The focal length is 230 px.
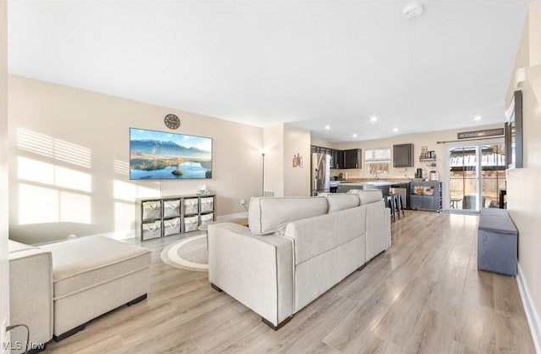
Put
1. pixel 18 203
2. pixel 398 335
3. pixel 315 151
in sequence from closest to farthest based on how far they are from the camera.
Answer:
1. pixel 398 335
2. pixel 18 203
3. pixel 315 151

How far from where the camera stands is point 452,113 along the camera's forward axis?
15.9 feet

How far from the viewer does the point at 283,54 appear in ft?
8.15

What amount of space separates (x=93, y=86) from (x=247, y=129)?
3.22 m

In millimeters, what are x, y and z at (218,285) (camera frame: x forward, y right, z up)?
(2039, -466, -977)

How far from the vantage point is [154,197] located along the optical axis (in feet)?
13.5

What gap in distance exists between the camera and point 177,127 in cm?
457

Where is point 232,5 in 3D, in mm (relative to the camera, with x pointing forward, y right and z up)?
(1805, -304, 1372)

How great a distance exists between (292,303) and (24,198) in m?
3.79

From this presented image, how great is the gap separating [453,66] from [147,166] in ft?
15.9

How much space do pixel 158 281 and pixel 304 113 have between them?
395 centimetres

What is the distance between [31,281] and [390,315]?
2.37 m

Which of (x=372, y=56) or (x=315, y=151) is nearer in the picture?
(x=372, y=56)

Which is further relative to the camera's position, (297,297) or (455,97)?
(455,97)

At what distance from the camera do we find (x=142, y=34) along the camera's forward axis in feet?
7.14

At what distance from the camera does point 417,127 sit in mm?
6141

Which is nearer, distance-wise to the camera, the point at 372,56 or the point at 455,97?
the point at 372,56

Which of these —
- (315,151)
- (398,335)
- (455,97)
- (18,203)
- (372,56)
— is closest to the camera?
(398,335)

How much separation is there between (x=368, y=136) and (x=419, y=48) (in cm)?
529

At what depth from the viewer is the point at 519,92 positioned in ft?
7.61

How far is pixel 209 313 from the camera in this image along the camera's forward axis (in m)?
1.76

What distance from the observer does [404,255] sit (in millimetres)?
2963

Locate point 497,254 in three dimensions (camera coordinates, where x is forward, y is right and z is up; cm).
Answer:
(240, 242, -83)
